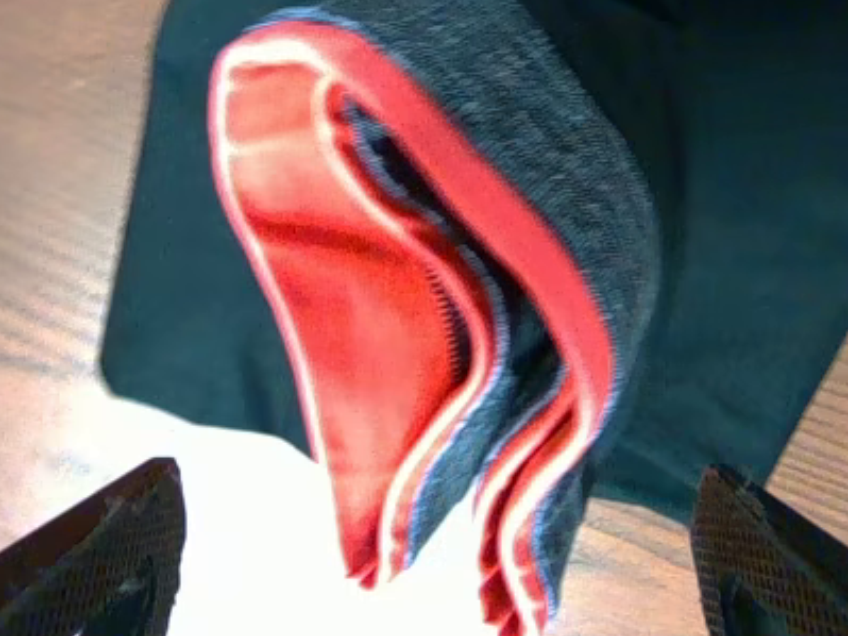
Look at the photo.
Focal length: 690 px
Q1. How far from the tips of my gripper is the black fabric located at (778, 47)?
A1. Looks like 0.175 m.

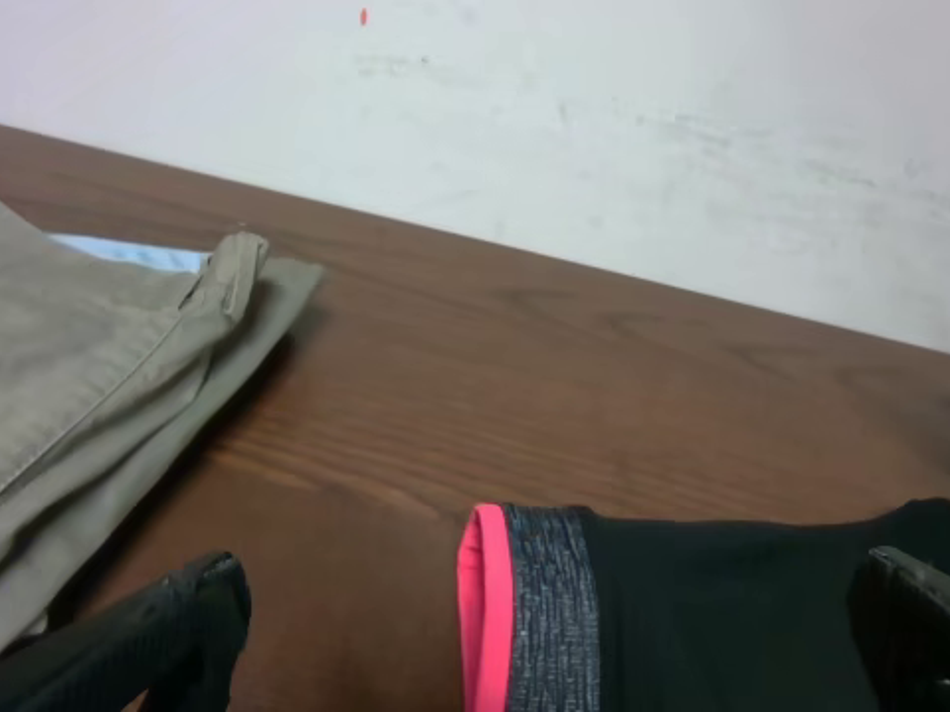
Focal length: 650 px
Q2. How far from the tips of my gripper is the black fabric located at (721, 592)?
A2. Looks like 0.248 m.

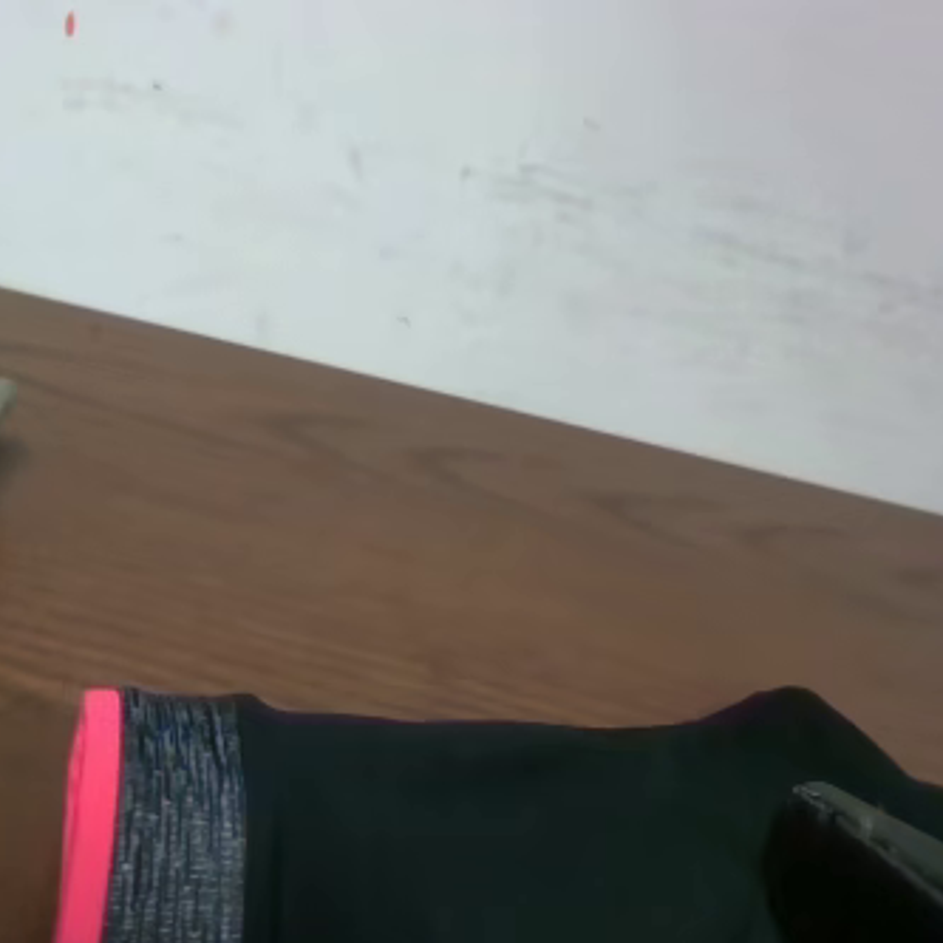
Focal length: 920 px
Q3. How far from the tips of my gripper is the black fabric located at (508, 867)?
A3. Looks like 0.216 m.

